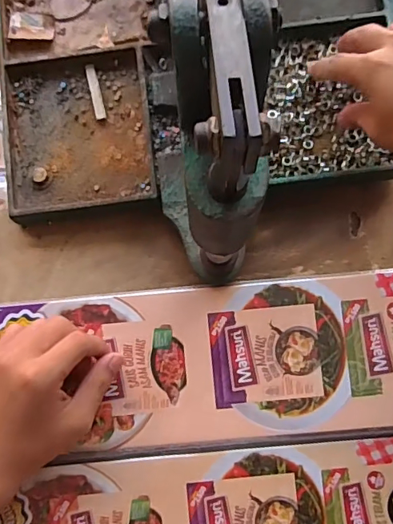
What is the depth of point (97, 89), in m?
0.431
